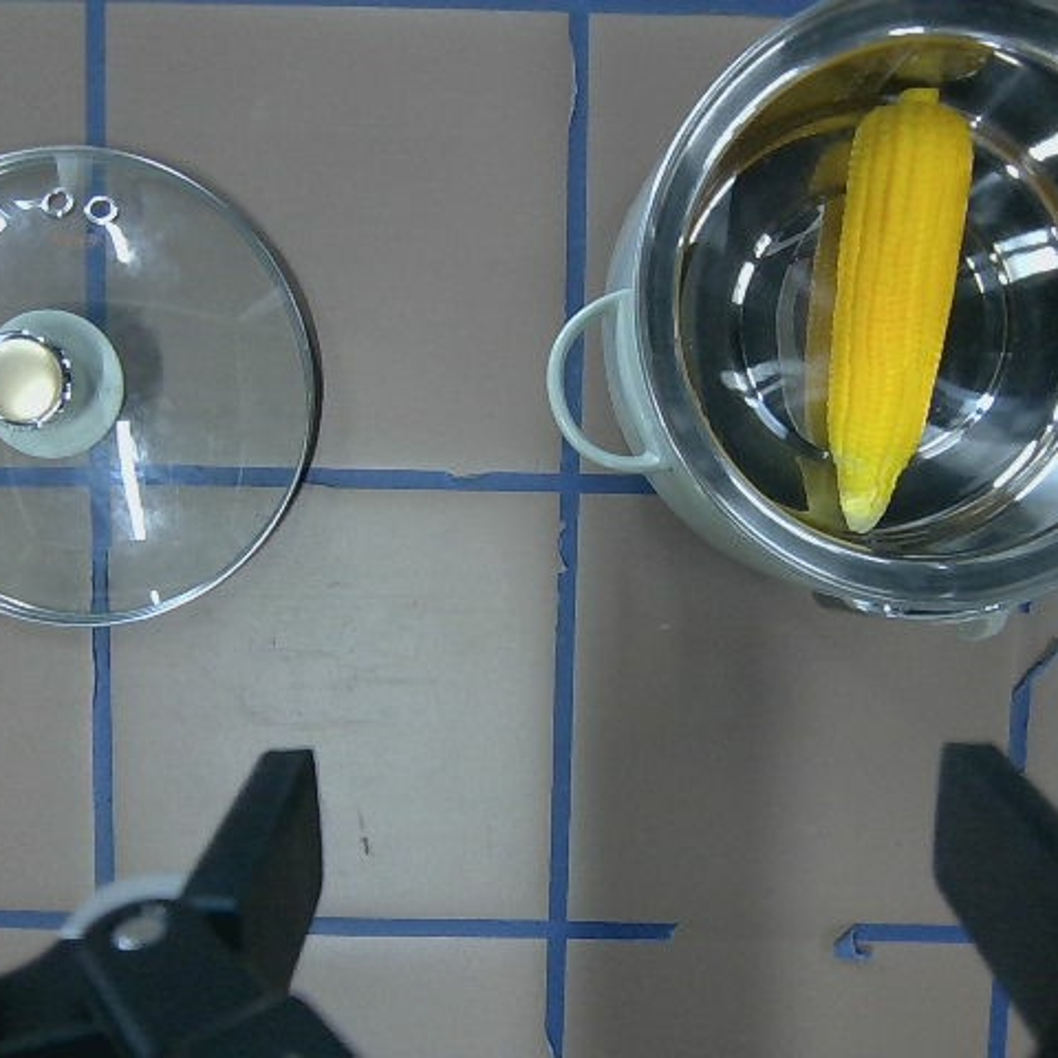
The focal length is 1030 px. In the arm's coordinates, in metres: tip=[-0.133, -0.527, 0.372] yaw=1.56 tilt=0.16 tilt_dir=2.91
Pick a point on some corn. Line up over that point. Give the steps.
Corn: at (913, 155)
Spot straight below the gripper: (567, 562)
Offset right in the picture ≈ 0.143 m
Offset up in the picture ≈ 0.175 m
Picture right, in the arm's axes = (cos(yaw), sin(yaw)) = (cos(1.56), sin(1.56)) = (0.011, 1.000)
Picture up, in the arm's axes = (-sin(yaw), cos(yaw)) = (-1.000, 0.011)
Move = offset right * picture right + offset up * picture up = 0.143 * (0.011, 1.000) + 0.175 * (-1.000, 0.011) = (-0.173, 0.145) m
Goal = tip + move = (-0.133, -0.527) + (-0.173, 0.145) = (-0.306, -0.382) m
Distance to move = sqrt((-0.173)^2 + 0.145^2) = 0.226 m
Lined up to begin with (within 0.02 m)? 0.226 >= 0.02, so no
